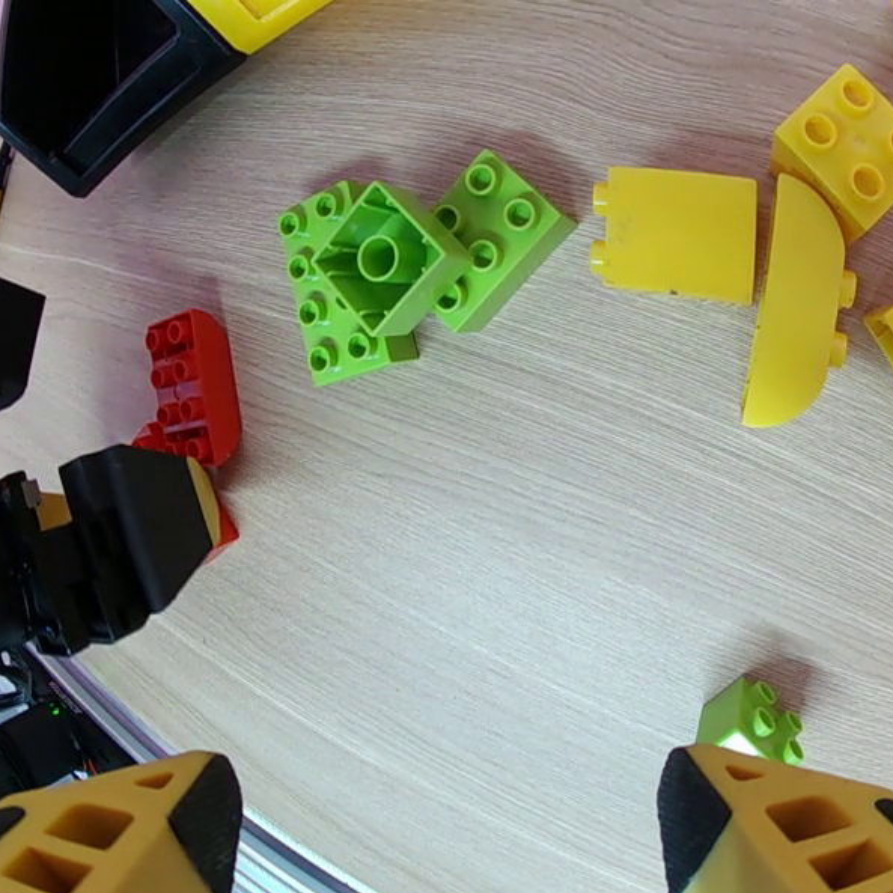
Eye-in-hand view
In a horizontally flipped, selfie-style version of this photo, is the small green brick at (752,720) on the right or left?
Answer:
Left
A hand reaching in from which edge of the photo is less likely to knock the black bin at (187,62), left or right?
Answer:
Right
Want the small green brick at (752,720) farther from the image centre? Push it from which side, left or right?
Answer:
Left
